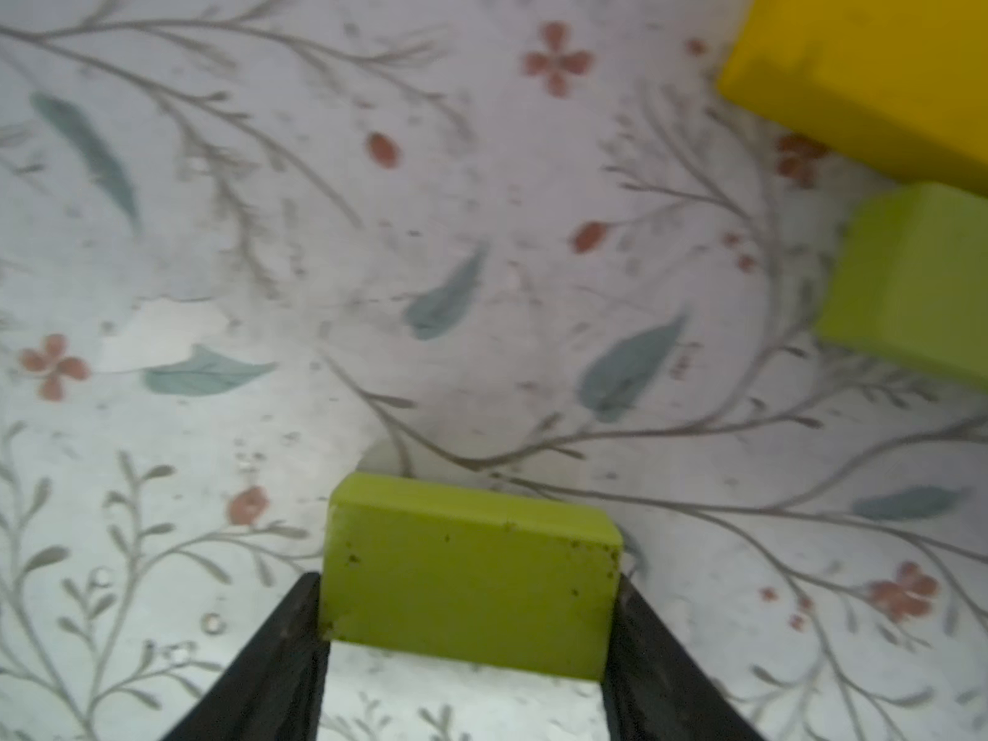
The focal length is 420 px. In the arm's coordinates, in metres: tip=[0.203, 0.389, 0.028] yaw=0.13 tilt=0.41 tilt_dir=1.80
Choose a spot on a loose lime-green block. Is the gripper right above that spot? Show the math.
Loose lime-green block: pixel (472, 577)
Spot straight below the gripper: (464, 600)
Gap right in the picture ≈ 0.001 m
Gap up in the picture ≈ 0.011 m
Picture right, in the arm's axes = (cos(yaw), sin(yaw)) = (cos(0.13), sin(0.13)) = (0.992, 0.130)
Picture up, in the arm's axes = (-sin(yaw), cos(yaw)) = (-0.130, 0.992)
Move = gap right * picture right + gap up * picture up = 0.001 * (0.992, 0.130) + 0.011 * (-0.130, 0.992) = (0.000, 0.011) m
New position = tip + move = (0.203, 0.389) + (0.000, 0.011) = (0.203, 0.400) m
Length of the move = sqrt(0.000^2 + 0.011^2) = 0.011 m
Lined up (within 0.02 m)? 0.011 < 0.02, so yes
